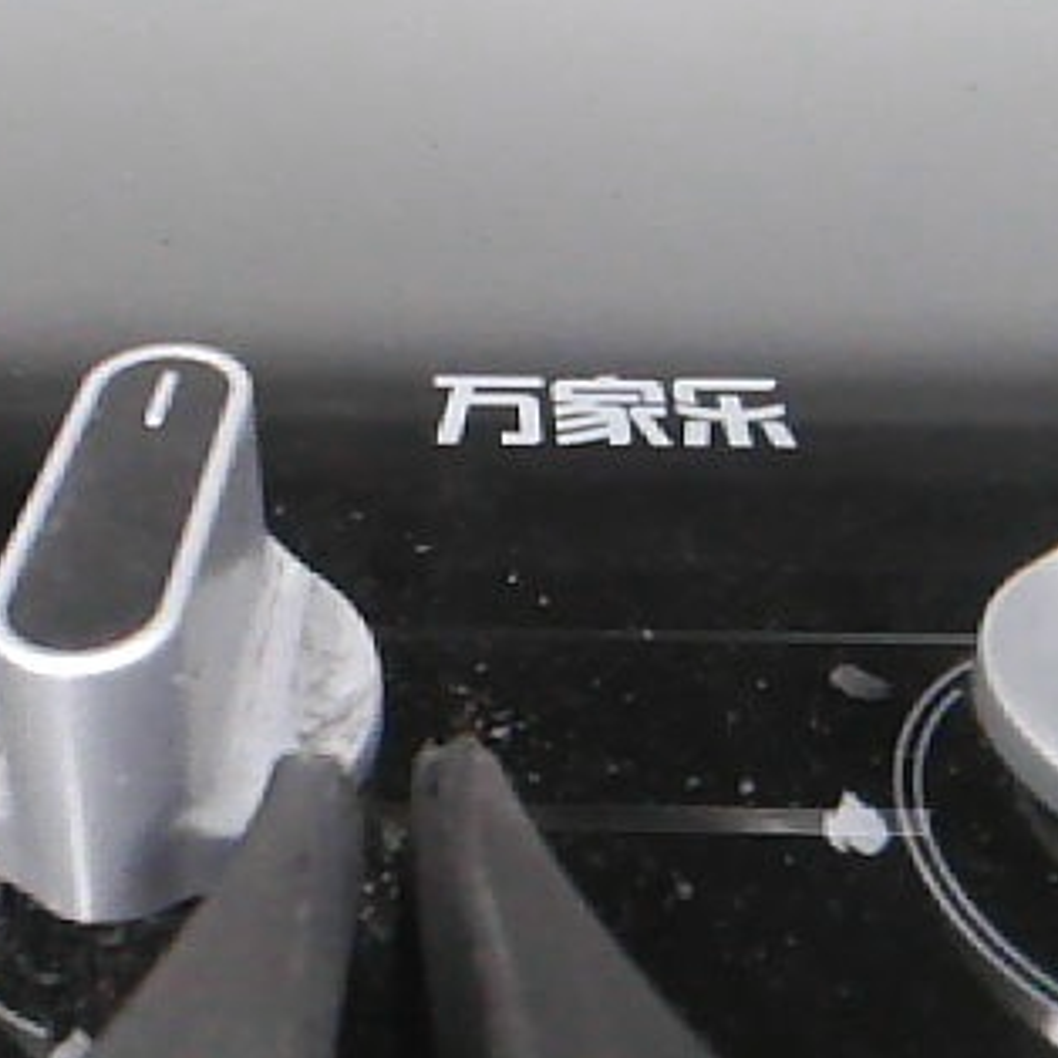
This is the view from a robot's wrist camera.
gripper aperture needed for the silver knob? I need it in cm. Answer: Around 3.7 cm
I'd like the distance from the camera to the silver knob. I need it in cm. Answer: Around 12.6 cm
